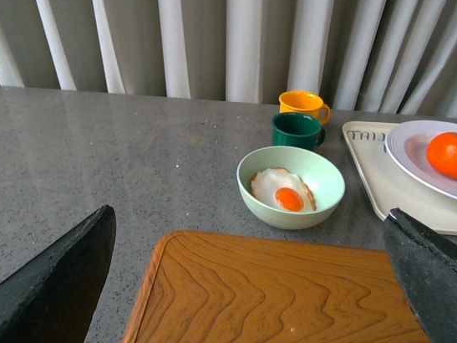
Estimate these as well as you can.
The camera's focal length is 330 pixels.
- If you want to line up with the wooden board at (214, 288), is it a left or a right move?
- Left.
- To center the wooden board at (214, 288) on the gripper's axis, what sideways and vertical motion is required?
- Left 1.1 centimetres, down 20.9 centimetres.
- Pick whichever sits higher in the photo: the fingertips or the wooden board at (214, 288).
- The fingertips.
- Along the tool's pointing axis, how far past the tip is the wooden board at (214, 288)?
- 13.2 centimetres.
